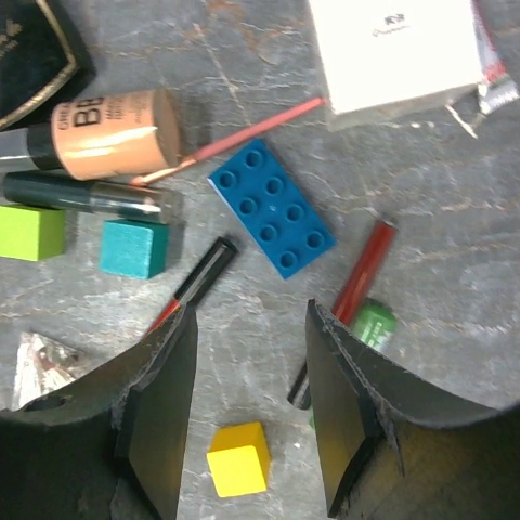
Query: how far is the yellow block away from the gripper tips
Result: 113 mm
